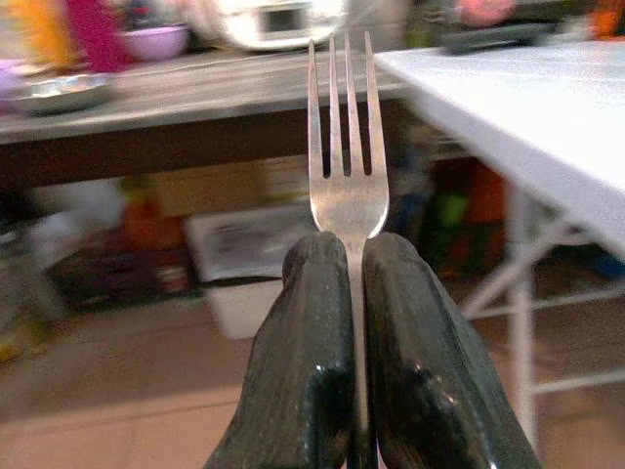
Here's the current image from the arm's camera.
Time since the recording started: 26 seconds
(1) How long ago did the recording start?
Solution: The recording started 26 seconds ago.
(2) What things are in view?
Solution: In view are a fork, two dark gripper fingers, a white table, a wooden surface, a purple bowl, a shiny metal dish, and some blurry boxes and other items.
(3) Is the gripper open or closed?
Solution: The gripper is closed, with its two dark fingers pinched together.
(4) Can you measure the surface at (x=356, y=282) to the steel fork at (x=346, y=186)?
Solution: 1.3 inches.
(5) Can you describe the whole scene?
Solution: Two dark gripper fingers are in the foreground of an indoor room, pinching a fork with its tines pointing up. Behind them, a blurry wooden surface holds assorted items, and a white table with a metal frame stands on the right. Boxes and other things are stored underneath, and the floor is a reddish brown.
